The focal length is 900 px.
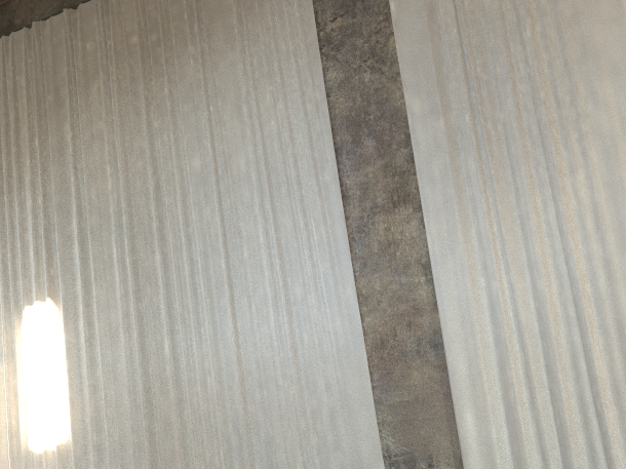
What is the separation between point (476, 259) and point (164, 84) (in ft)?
16.1

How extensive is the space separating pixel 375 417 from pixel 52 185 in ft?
18.7

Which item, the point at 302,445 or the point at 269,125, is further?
the point at 269,125

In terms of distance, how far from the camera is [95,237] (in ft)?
39.6

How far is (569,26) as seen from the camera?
10.5 metres

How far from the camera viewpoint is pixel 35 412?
38.7 ft

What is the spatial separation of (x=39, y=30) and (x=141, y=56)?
77.1 inches

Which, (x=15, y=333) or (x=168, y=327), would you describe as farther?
(x=15, y=333)

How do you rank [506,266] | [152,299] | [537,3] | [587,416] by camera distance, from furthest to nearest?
1. [152,299]
2. [537,3]
3. [506,266]
4. [587,416]

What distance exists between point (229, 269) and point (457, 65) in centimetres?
360

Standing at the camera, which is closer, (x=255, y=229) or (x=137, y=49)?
(x=255, y=229)

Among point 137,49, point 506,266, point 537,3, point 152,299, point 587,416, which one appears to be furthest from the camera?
point 137,49

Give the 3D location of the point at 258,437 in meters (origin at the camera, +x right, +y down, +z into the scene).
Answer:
(-0.65, 2.41, 10.55)

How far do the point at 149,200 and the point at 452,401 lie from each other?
4.77 meters

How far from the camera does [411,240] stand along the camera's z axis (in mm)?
10667

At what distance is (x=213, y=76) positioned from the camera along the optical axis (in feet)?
39.4

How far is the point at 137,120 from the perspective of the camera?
1231cm

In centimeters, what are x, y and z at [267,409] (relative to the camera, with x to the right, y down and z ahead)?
(-54, 208, 1057)

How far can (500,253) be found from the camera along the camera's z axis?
1012 centimetres

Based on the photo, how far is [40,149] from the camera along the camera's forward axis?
42.0 ft

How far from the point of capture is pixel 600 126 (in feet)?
33.0

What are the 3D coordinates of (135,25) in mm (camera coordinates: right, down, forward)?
(-2468, -2896, 12692)

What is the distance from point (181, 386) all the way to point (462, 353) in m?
3.53
